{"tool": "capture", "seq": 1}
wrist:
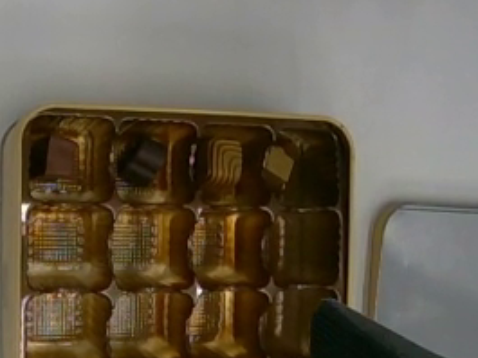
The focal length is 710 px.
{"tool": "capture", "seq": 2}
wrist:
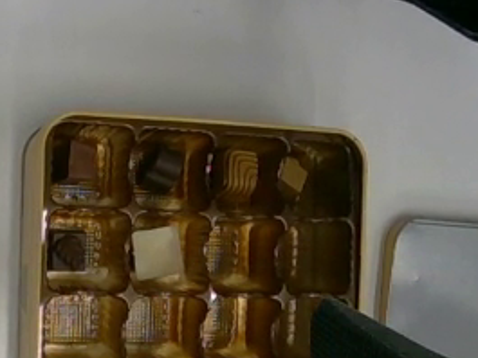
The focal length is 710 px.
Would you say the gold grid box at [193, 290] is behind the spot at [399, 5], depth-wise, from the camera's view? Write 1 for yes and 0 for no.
0
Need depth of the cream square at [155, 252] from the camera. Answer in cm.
~39cm
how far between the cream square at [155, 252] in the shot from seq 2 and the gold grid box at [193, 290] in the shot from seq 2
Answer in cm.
~3cm
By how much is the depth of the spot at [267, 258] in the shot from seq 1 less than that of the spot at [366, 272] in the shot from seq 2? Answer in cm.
6cm
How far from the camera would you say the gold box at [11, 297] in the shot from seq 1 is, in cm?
~33cm
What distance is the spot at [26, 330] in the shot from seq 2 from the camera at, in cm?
~36cm
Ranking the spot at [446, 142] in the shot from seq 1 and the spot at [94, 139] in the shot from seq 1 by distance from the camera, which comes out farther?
the spot at [446, 142] in the shot from seq 1
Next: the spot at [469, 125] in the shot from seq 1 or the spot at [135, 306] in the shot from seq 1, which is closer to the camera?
the spot at [135, 306] in the shot from seq 1
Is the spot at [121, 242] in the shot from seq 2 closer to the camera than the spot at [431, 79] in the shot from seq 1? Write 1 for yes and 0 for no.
1
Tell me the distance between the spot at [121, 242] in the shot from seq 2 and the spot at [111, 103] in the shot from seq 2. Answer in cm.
~8cm
